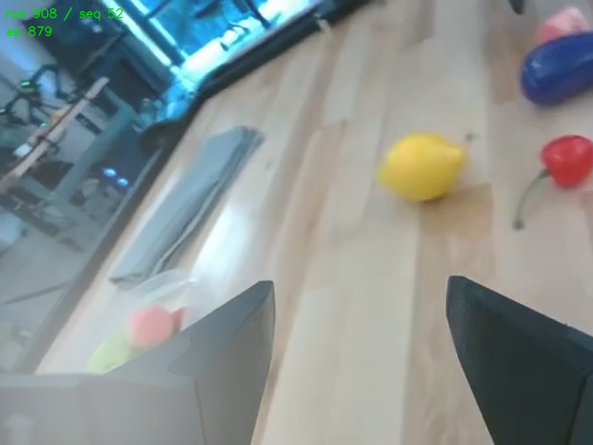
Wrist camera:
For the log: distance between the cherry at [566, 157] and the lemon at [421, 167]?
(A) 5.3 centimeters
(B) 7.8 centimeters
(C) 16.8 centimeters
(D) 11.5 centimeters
B
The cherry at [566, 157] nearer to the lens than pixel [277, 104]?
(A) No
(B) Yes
B
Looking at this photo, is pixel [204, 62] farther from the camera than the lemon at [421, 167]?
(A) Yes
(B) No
A
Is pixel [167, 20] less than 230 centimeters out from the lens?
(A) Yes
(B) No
B
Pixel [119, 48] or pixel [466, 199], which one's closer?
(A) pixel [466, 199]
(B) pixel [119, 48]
A
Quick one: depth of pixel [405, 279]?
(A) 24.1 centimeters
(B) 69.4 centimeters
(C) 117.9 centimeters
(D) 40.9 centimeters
A
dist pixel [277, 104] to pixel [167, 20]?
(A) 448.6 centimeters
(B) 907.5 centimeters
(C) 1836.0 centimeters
A
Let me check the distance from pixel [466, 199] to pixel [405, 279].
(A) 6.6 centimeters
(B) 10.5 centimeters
A
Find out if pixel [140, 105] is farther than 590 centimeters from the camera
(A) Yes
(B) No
B
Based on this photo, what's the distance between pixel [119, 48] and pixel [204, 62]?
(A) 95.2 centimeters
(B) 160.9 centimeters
A
